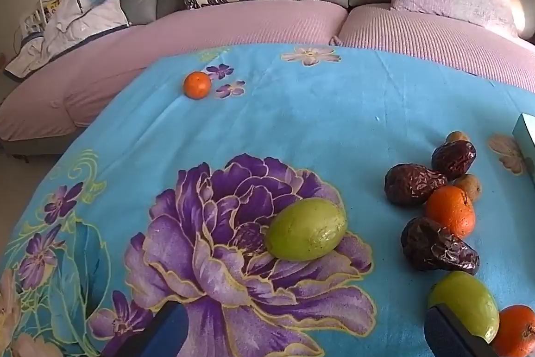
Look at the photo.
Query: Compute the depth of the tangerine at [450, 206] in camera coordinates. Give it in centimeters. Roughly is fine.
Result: 17 centimeters
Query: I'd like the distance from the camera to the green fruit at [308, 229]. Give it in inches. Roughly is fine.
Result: 7 inches
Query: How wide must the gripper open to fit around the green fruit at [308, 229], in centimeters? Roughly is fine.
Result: 4 centimeters
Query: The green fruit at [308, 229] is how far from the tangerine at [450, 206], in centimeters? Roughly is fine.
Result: 10 centimeters
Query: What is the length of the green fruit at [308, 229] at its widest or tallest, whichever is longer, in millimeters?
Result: 53 millimeters
